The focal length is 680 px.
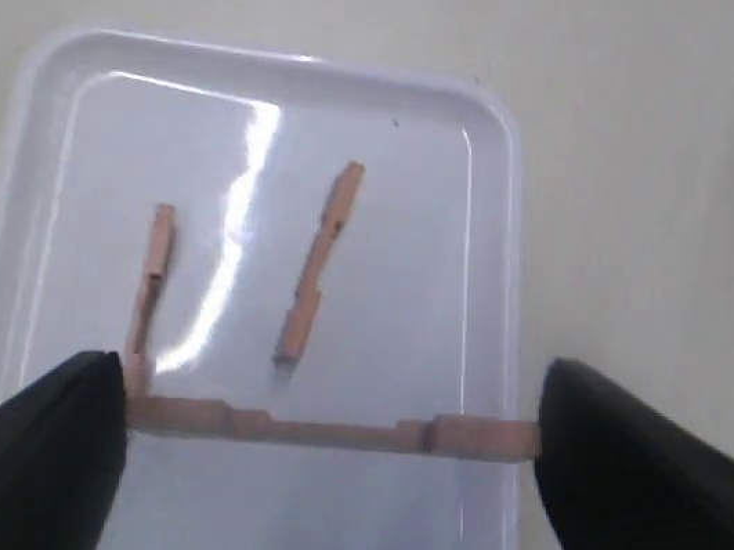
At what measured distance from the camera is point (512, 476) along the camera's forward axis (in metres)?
0.252

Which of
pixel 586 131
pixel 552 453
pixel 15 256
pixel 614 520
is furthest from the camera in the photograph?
pixel 586 131

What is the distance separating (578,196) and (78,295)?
194 millimetres

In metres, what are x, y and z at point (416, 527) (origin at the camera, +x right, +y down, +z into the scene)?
(0.017, 0.088, 0.243)

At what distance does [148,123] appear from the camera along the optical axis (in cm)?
24.9

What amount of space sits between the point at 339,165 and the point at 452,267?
59 millimetres

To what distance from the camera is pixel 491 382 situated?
0.257 m

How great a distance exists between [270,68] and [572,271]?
5.60 inches

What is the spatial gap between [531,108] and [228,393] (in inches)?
6.51

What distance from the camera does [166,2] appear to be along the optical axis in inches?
10.19

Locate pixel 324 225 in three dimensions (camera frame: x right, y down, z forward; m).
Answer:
(-0.016, -0.018, 0.246)

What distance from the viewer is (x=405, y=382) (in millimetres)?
251

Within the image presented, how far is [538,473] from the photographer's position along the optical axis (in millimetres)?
125

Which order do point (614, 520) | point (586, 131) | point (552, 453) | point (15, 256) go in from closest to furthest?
1. point (614, 520)
2. point (552, 453)
3. point (15, 256)
4. point (586, 131)

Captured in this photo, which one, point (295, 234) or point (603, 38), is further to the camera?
point (603, 38)

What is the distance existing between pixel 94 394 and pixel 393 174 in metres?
0.179

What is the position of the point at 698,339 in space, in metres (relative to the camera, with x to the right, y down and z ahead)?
(0.131, 0.025, 0.278)

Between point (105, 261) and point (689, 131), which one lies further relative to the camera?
point (689, 131)

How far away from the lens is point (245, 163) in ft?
0.831

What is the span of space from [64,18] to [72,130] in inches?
1.76

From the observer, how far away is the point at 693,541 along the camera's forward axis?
0.254 feet

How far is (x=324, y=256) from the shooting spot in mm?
246
